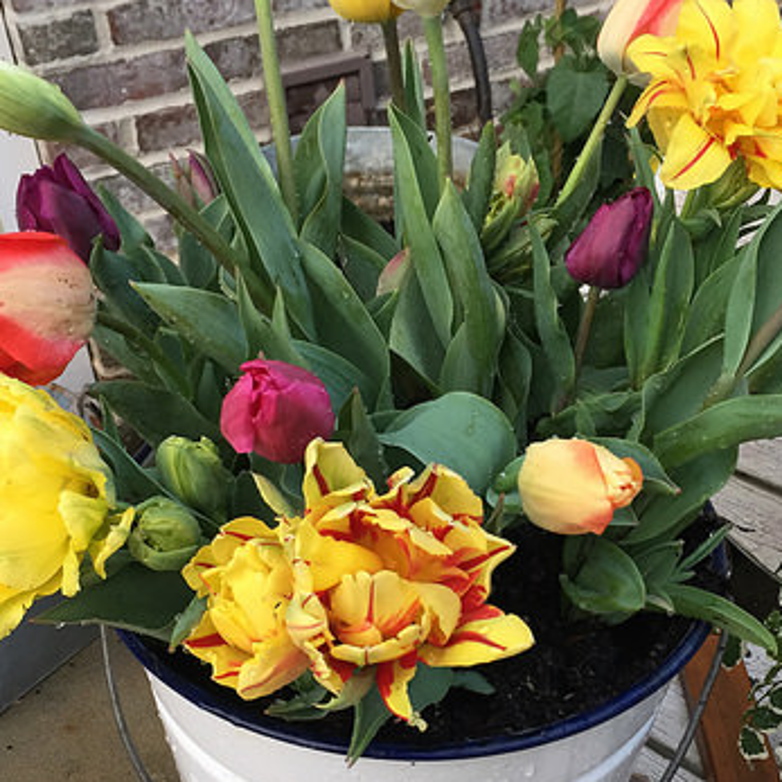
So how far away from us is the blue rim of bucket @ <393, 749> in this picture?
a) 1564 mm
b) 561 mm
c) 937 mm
c
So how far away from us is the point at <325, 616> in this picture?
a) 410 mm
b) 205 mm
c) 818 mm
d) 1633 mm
c
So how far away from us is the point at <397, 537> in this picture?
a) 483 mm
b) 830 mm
b
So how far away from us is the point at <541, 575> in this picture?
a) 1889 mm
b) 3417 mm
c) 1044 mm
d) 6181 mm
c
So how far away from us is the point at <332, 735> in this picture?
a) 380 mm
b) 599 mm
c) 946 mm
c
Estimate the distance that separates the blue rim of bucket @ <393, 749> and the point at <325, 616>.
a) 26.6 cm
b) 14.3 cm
b
